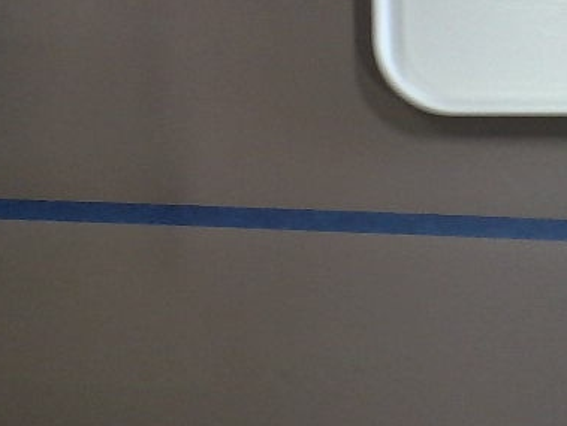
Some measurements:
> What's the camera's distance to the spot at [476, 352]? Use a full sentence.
From the lens, the spot at [476, 352] is about 13.0 in away.
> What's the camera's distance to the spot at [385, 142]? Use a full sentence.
From the lens, the spot at [385, 142] is about 13.2 in away.
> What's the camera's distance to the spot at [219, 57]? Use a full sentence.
From the lens, the spot at [219, 57] is about 13.3 in away.
